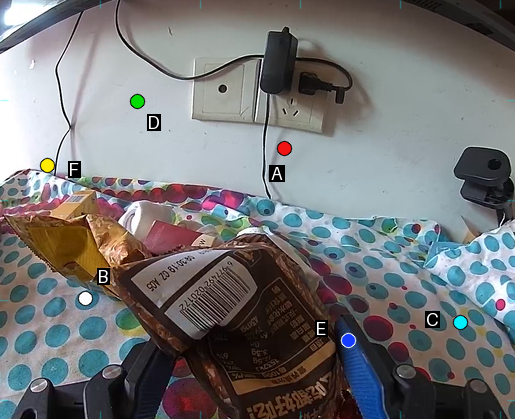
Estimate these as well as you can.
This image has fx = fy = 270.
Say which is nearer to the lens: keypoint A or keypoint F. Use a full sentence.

Between keypoint A and keypoint F, the one closer to the camera is keypoint A.

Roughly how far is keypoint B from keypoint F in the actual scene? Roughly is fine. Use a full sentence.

The straight-line distance between keypoint B and keypoint F is 15 in.

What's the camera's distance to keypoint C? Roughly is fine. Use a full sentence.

The range from the camera to keypoint C is 8 in.

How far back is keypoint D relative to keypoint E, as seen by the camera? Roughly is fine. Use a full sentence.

Along the optical axis, keypoint D is offset behind keypoint E by 10 in.

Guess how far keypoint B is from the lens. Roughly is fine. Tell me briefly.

From the lens, keypoint B is about 8 in away.

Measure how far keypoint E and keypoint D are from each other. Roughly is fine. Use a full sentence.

The distance of keypoint E from keypoint D is about 16 in.

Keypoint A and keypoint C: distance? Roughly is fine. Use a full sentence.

Taking depth into account, keypoint A and keypoint C are 12 in apart.

